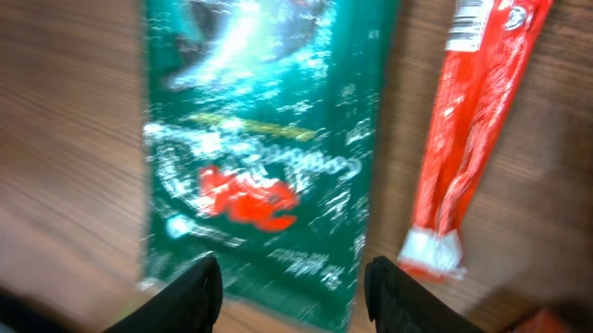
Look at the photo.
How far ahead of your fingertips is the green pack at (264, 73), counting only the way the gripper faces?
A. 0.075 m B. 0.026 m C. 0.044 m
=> A
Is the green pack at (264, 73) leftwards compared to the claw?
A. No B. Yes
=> B
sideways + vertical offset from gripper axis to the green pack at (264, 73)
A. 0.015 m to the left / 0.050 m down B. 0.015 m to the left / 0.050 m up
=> B
